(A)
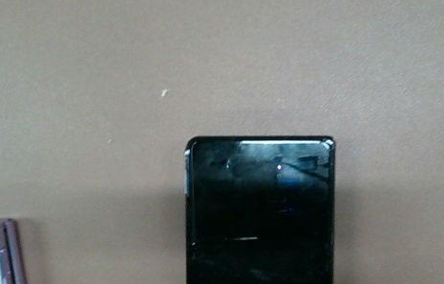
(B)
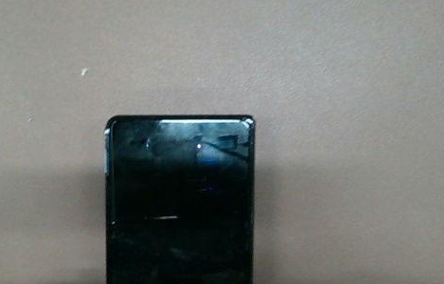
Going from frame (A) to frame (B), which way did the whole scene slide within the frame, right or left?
Left
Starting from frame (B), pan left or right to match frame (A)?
Left
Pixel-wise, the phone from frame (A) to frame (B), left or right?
Left
